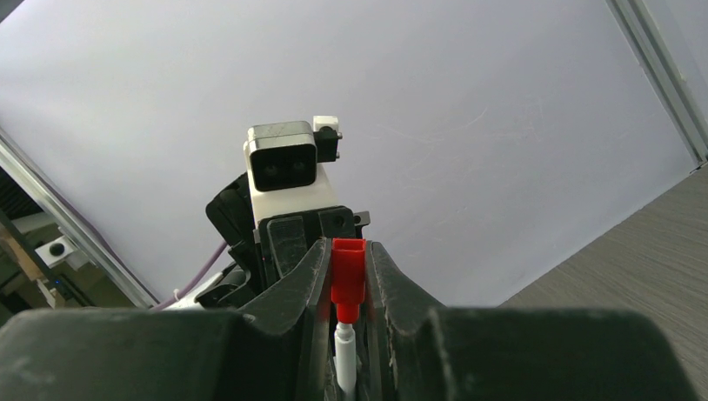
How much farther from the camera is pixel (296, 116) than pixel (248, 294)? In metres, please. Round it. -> 0.35 meters
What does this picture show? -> A dark two-fingered gripper is around a white item with a red end, with another robot arm carrying a camera-like device behind it and a pale wall panel in the background.
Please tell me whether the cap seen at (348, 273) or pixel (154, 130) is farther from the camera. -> Pixel (154, 130)
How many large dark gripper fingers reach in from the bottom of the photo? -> Two
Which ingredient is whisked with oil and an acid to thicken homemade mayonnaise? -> Egg yolk
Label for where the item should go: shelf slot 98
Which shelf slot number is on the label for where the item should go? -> The label says shelf slot 98.
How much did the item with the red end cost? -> The photo can't tell me what it cost.
